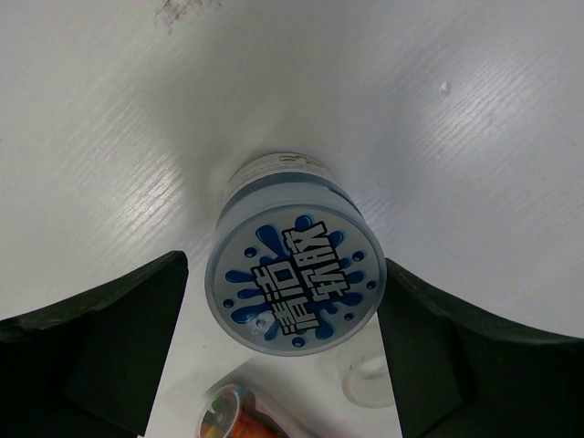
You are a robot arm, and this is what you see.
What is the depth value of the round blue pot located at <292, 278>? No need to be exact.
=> I'd say 122 mm.
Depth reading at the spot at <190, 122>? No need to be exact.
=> Around 166 mm.
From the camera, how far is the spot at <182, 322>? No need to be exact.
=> 209 mm, roughly.
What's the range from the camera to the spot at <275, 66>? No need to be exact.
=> The camera is 161 mm from the spot at <275, 66>.
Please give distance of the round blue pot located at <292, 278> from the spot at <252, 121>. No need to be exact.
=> Just about 84 mm.
